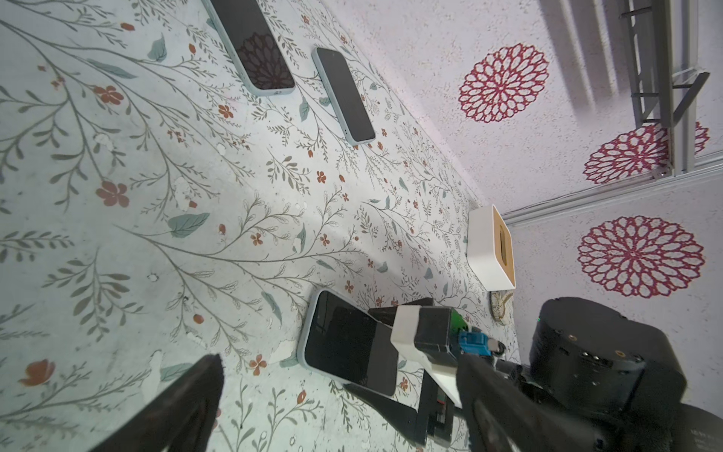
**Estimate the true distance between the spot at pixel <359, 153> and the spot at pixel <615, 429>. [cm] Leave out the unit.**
37.0

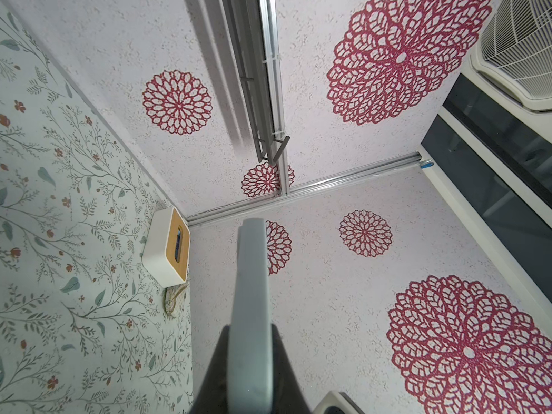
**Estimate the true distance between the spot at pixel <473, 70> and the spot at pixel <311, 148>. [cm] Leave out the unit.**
193.4

